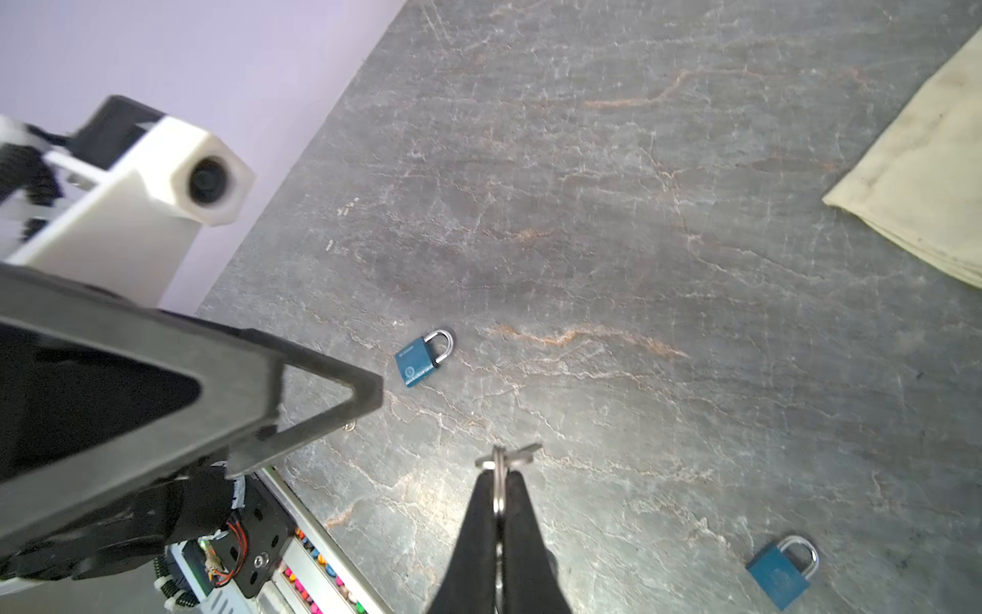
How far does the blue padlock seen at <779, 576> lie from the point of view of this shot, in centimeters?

22.2 centimeters

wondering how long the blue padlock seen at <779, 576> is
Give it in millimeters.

44 millimeters

